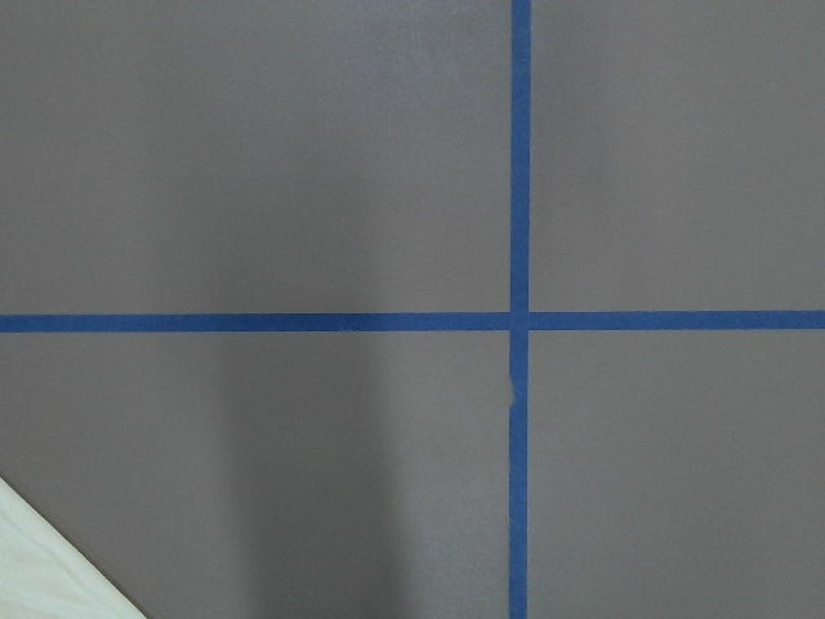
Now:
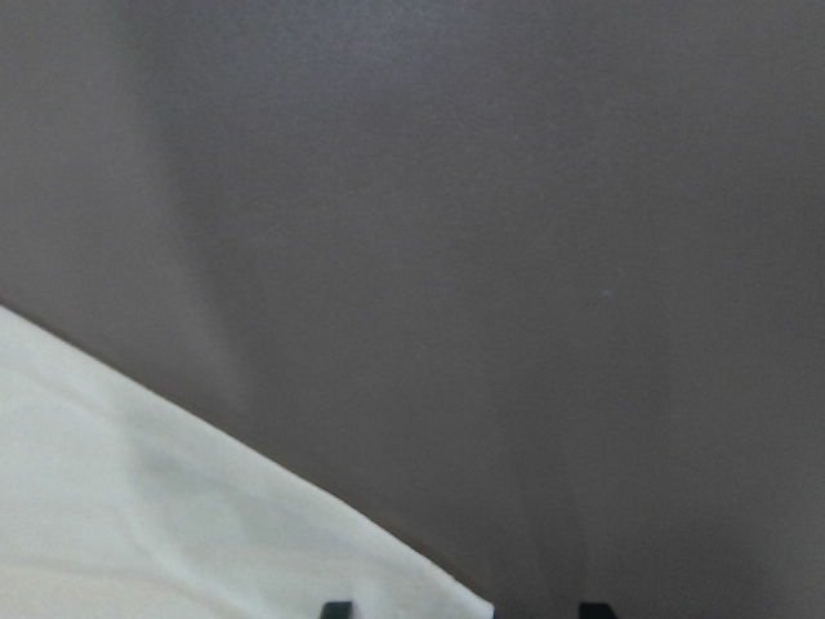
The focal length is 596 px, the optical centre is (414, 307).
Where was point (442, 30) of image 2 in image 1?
[272, 460]
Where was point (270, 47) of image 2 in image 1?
[196, 443]
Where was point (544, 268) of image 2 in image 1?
[290, 571]
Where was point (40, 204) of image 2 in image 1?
[74, 476]
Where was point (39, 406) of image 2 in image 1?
[49, 567]
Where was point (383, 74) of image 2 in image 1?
[242, 470]
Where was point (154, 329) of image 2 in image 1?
[111, 546]
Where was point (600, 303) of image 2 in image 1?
[309, 592]
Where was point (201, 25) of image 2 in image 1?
[169, 424]
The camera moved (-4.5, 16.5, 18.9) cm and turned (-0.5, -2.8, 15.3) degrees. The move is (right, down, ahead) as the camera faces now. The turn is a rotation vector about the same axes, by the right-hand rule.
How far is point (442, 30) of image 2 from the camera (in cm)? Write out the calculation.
Match in image 1: (272, 460)
Lens distortion: small
With the camera's turn undone = (272, 460) rotated by (0.5, 2.8, -15.3) degrees = (346, 481)
Shift in y = 481 - 30 = 451 px
Pixels from centre = 481 - 307 = 174 px
Depth = (focal length × move down - pixels from centre × move ahead) / shift = (596 × 16.5 - 174 × 18.9) / 451 = (9834 - 3288.6) / 451 = 6545.4 / 451 = 14.5 cm
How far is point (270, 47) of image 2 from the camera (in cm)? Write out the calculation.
Match in image 1: (196, 443)
Lens distortion: small
With the camera's turn undone = (196, 443) rotated by (0.5, 2.8, -15.3) degrees = (270, 484)
Shift in y = 484 - 47 = 437 px
Pixels from centre = 484 - 307 = 177 px
Depth = (focal length × move down - pixels from centre × move ahead) / shift = (596 × 16.5 - 177 × 18.9) / 437 = (9834 - 3345.3) / 437 = 6488.7 / 437 = 14.8 cm
